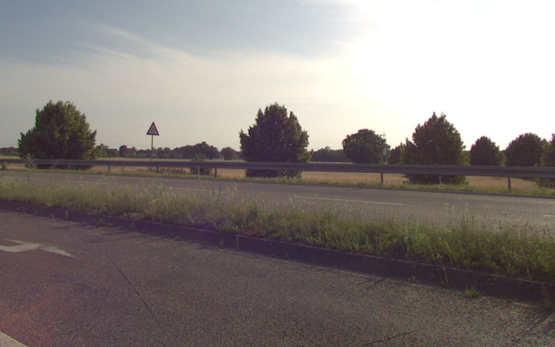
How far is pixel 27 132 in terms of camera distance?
3577 centimetres

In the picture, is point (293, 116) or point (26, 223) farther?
point (293, 116)

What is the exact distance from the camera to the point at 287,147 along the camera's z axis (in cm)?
3118

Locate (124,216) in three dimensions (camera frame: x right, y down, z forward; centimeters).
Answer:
(-292, 80, 858)

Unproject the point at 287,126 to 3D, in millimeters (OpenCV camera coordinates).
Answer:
(634, -3087, 30584)

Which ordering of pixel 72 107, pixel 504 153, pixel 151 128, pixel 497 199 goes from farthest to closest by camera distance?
pixel 504 153 → pixel 72 107 → pixel 151 128 → pixel 497 199

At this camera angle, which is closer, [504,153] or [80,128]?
[80,128]

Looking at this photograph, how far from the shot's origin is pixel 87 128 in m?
35.5

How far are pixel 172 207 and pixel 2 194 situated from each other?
20.8 feet

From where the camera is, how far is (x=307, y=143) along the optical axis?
3160 centimetres

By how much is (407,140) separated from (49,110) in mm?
27496

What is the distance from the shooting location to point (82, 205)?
9.75m

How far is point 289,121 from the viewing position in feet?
101

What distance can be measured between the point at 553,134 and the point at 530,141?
45321mm

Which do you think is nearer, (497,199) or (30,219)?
(30,219)

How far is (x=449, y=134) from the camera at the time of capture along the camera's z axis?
33166mm

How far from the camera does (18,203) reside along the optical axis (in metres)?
10.8

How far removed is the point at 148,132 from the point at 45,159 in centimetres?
1377

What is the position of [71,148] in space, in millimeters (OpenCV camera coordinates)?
(-16118, -1921, 34435)

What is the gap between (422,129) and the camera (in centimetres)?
3324

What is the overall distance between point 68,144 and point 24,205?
26.2 metres

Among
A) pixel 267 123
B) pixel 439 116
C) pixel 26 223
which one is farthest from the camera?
pixel 439 116

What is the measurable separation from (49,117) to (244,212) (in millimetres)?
32071
